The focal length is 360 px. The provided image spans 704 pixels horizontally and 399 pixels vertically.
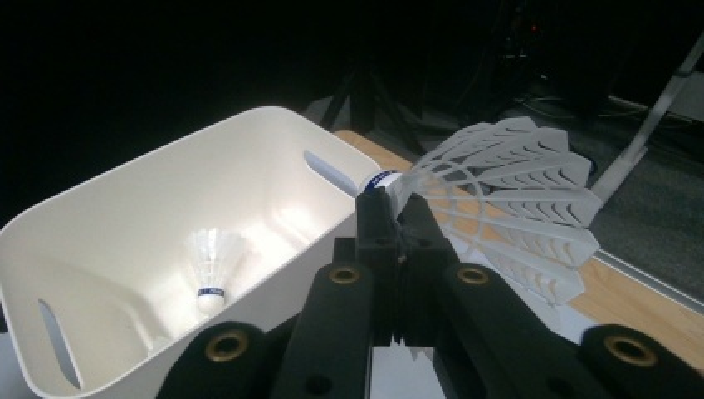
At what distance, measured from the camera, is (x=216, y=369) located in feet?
0.17

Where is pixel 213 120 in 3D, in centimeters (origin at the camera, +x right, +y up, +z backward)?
(-51.5, 29.2, -134.6)

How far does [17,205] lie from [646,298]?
148.6 centimetres

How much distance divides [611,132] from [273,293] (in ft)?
6.09

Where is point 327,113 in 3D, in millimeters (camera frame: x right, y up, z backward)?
(-97, 354, -1509)

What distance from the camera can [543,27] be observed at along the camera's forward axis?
5.460 ft

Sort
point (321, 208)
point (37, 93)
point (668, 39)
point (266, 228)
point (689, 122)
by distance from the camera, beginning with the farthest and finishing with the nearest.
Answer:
1. point (689, 122)
2. point (668, 39)
3. point (37, 93)
4. point (266, 228)
5. point (321, 208)

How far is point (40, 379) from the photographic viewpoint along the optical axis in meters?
0.19

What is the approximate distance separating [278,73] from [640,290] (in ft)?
4.34

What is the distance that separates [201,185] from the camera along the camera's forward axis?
0.37 metres

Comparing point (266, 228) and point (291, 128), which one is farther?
point (266, 228)

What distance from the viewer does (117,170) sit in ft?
0.99

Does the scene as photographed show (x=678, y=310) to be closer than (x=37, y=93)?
Yes

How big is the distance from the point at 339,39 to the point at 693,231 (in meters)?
1.44

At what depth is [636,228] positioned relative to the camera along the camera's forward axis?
1216 mm

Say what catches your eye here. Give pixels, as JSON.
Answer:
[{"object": "shuttlecock", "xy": [498, 200]}]

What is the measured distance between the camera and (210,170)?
36.8cm

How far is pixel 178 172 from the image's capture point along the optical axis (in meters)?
0.34
